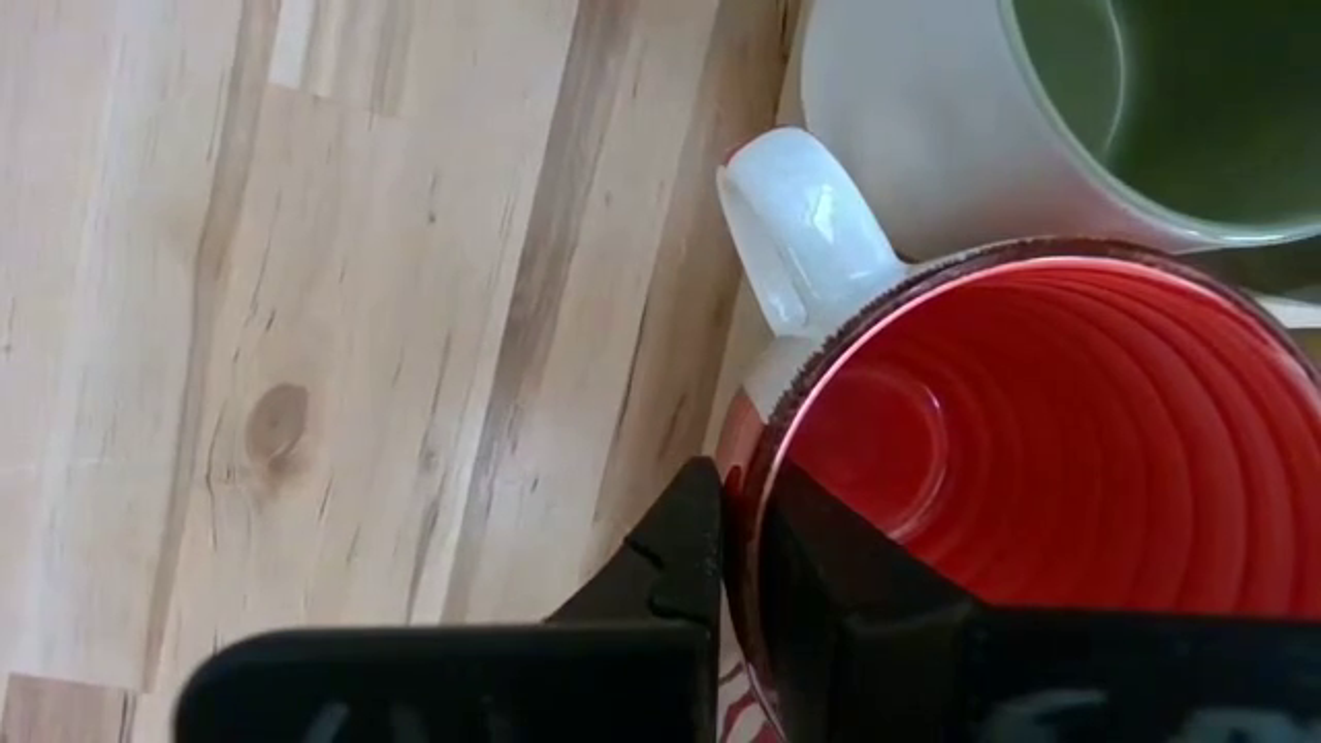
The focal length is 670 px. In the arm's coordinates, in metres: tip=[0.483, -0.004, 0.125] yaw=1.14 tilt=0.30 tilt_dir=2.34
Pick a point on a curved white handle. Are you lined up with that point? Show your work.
Curved white handle: at (806, 230)
Spot straight below the gripper: (663, 398)
Offset right in the image: about 0.009 m
Offset up in the image: about 0.040 m
Image right, in the arm's axes = (cos(yaw), sin(yaw)) = (cos(1.14), sin(1.14)) = (0.418, 0.909)
Image up, in the arm's axes = (-sin(yaw), cos(yaw)) = (-0.909, 0.418)
Move = offset right * image right + offset up * image up = 0.009 * (0.418, 0.909) + 0.040 * (-0.909, 0.418) = (-0.033, 0.025) m
Goal = tip + move = (0.483, -0.004) + (-0.033, 0.025) = (0.450, 0.021) m
Length of the move = sqrt((-0.033)^2 + 0.025^2) = 0.041 m
Lined up (within 0.02 m)? 0.041 >= 0.02, so no
